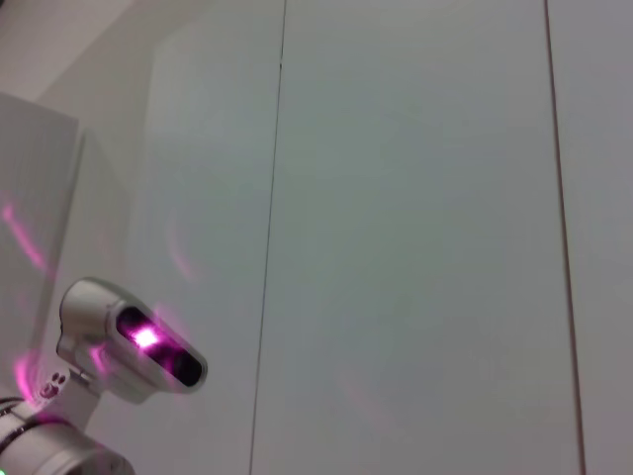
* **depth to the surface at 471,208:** 56.6 cm.
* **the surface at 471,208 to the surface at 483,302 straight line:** 9.1 cm.
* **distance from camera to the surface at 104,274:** 107.8 cm.
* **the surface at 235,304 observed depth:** 78.3 cm.
